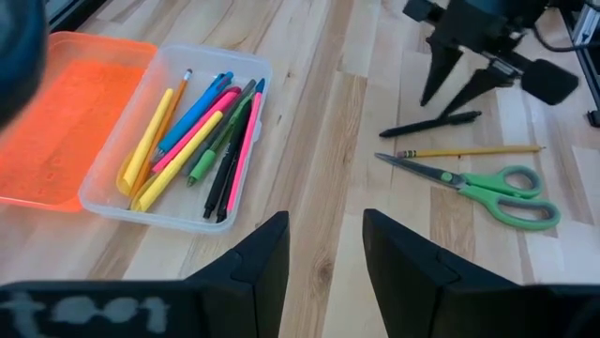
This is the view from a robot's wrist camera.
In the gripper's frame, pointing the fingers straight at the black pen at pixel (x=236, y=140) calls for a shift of 79 mm left and 22 mm down.
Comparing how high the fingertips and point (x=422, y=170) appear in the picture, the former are lower.
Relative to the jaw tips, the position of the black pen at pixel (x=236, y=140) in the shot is higher.
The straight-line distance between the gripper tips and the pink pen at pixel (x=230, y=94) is 280 mm.
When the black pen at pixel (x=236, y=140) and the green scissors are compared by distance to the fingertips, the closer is the black pen.
